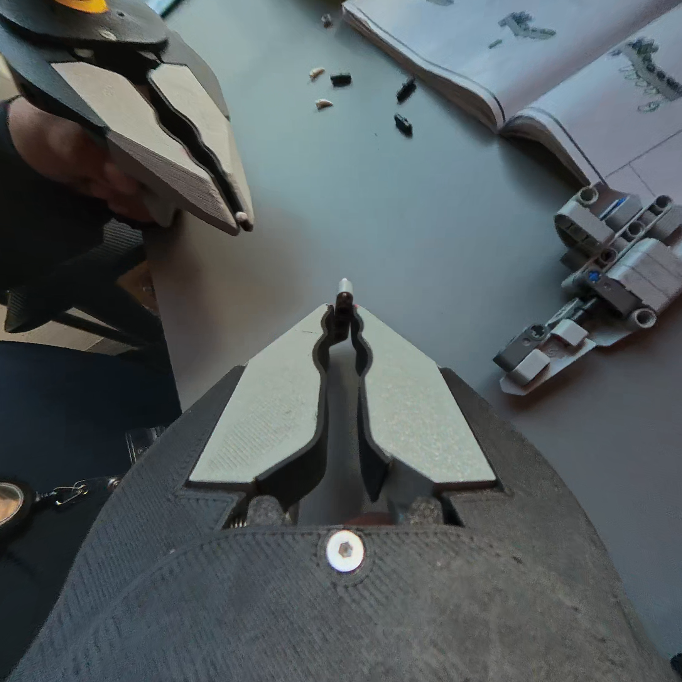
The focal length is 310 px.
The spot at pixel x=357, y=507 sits 140 millimetres from the camera.
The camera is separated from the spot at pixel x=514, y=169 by 170 millimetres.
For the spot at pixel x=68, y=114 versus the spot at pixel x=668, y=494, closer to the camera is the spot at pixel x=668, y=494.
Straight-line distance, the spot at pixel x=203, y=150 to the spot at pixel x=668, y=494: 240 millimetres.
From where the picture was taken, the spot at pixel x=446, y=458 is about 69 millimetres away.
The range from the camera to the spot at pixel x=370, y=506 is 138 millimetres.
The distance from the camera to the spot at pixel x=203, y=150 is 152 millimetres.
